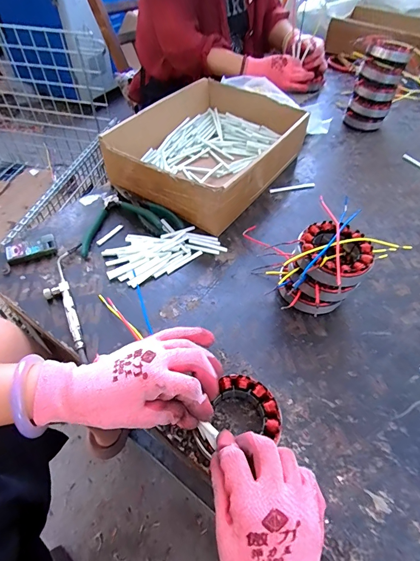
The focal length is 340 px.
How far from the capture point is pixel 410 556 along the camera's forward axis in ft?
0.95

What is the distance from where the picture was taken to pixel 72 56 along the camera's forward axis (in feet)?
3.51

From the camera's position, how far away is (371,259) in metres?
0.38

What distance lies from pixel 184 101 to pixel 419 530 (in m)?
0.72

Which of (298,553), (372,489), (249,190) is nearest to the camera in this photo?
(298,553)

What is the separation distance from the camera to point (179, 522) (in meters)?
0.76

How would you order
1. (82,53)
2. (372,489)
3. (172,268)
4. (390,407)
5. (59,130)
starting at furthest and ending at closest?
1. (59,130)
2. (82,53)
3. (172,268)
4. (390,407)
5. (372,489)

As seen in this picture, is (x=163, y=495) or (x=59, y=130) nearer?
(x=163, y=495)

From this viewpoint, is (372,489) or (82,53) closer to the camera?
(372,489)

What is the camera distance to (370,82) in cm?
70.2

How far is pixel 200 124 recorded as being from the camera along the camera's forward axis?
2.298 ft

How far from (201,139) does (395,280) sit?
451 millimetres

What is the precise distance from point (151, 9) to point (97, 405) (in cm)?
101.5

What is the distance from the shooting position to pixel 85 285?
463 mm

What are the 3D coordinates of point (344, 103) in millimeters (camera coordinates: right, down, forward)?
(304, -402, 763)

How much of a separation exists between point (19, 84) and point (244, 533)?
59.34 inches

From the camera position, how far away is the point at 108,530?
750mm

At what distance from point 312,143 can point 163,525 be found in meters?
0.91

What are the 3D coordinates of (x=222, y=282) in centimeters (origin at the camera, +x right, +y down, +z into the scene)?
(1.8, 0.3, 47.6)

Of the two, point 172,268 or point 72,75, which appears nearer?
point 172,268

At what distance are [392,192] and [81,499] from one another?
3.097 feet

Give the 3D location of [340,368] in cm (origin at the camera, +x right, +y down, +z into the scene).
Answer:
(15.5, 10.5, 39.9)

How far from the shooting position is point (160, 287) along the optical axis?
0.47 metres
